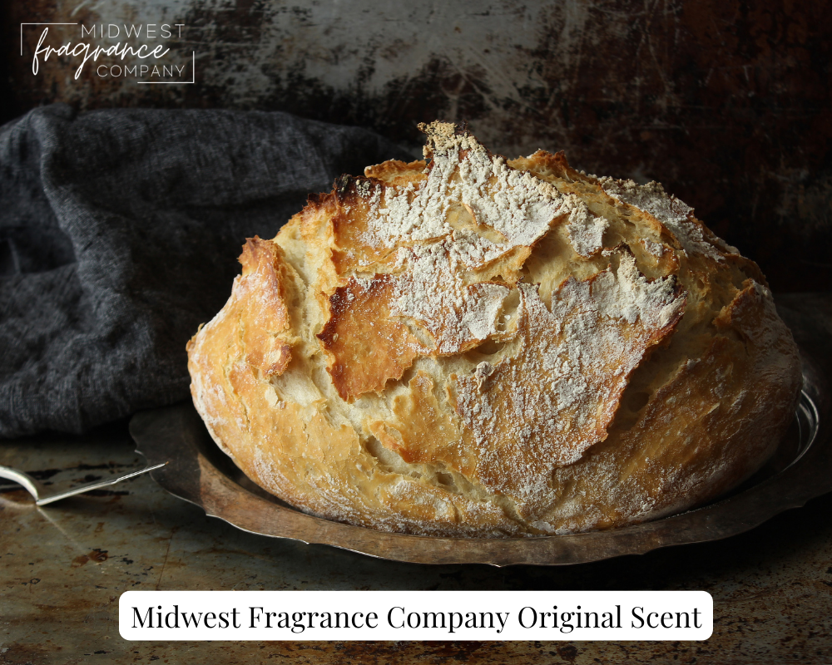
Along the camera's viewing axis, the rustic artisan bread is 435 mm out.
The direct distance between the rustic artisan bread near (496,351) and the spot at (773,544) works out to 128 mm.
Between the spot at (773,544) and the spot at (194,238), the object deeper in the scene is the spot at (194,238).
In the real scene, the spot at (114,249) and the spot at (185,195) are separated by 59 mm, point to point.
